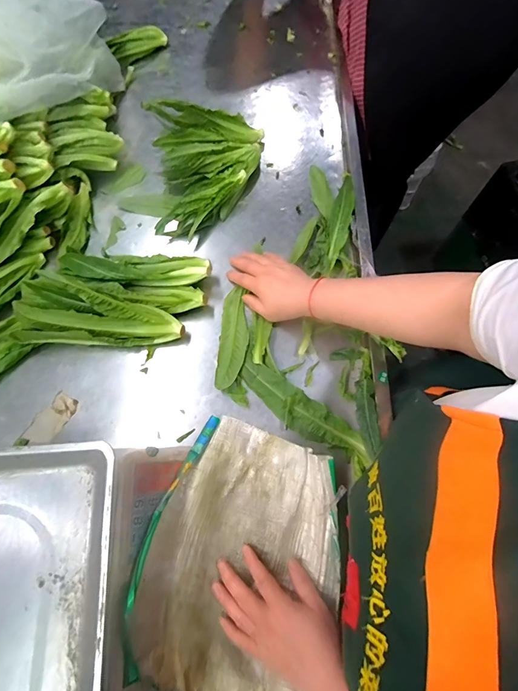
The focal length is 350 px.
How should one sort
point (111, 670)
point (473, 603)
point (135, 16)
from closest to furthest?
point (473, 603) → point (111, 670) → point (135, 16)

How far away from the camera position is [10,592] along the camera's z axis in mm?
371

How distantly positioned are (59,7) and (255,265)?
556 millimetres

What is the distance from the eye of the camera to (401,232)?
1532 mm

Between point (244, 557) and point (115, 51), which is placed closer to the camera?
point (244, 557)

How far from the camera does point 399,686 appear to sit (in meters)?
0.218

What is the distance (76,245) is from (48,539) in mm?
426

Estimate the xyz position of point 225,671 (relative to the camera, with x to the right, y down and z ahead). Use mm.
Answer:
(-37, 363, 398)

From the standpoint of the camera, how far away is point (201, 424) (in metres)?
0.484

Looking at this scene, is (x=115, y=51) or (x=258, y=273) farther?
(x=115, y=51)

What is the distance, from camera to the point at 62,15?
57.6 centimetres

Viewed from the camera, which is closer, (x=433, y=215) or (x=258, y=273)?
(x=258, y=273)

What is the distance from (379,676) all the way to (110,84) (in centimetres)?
91.7

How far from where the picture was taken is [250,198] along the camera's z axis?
0.619 meters

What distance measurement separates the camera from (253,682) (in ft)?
1.286

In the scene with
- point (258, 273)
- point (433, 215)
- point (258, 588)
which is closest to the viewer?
point (258, 588)

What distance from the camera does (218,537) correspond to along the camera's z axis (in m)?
0.447

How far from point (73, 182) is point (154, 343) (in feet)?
1.108

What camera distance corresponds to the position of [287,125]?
66.8 cm

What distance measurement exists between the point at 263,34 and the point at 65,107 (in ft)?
1.510

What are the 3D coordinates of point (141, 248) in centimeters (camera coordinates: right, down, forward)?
(-19.7, -16.3, 58.3)

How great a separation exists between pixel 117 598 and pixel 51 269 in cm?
48.5

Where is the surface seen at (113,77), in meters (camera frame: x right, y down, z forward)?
(-0.282, -0.522, 0.668)
